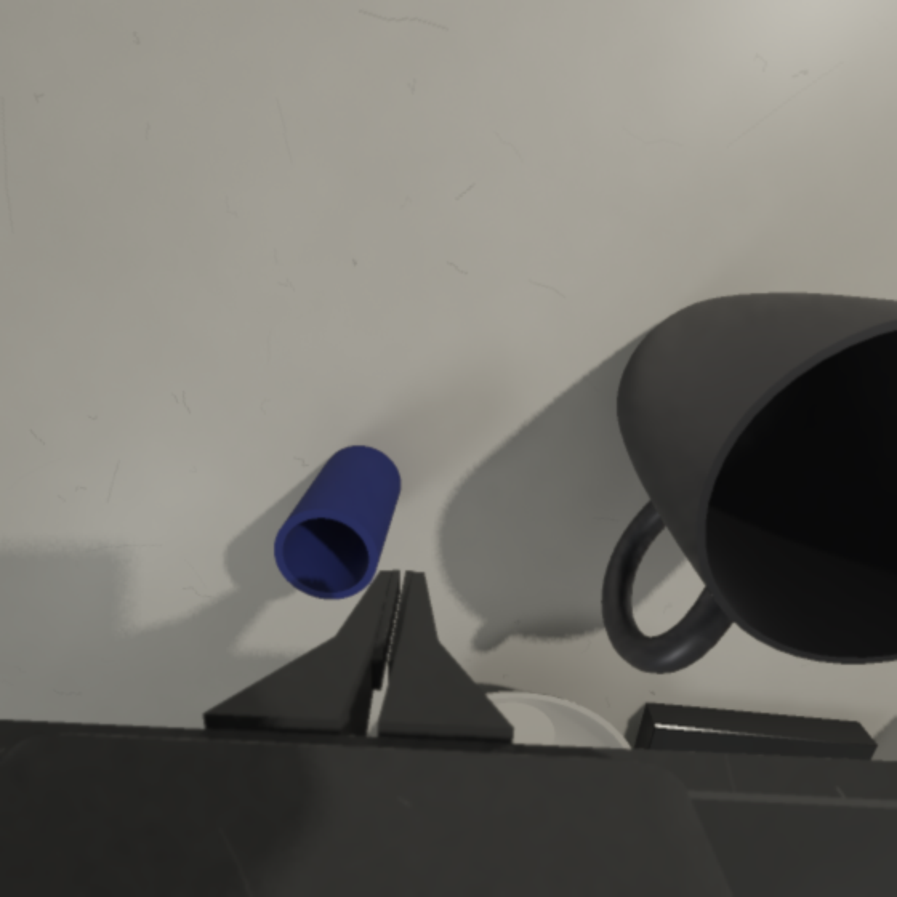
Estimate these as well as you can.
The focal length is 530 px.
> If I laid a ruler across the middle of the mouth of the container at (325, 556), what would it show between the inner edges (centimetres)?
3
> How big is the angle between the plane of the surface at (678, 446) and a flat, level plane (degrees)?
90
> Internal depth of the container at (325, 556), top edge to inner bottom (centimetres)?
5
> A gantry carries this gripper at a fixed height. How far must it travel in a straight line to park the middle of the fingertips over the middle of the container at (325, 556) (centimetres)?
3
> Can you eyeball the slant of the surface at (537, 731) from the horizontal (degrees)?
0
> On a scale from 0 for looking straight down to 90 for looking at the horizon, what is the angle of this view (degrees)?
21
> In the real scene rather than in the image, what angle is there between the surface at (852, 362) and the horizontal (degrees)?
84
